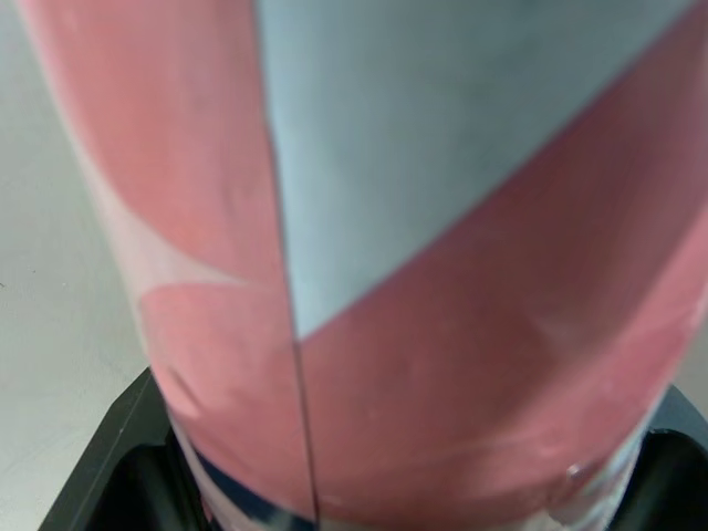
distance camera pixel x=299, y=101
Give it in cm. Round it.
About 6 cm.
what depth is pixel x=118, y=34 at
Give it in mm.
I'd say 70 mm.
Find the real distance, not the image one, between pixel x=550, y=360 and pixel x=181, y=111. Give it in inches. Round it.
3 in or so.
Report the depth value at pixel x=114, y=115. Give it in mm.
About 76 mm from the camera.
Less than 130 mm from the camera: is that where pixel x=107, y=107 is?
yes
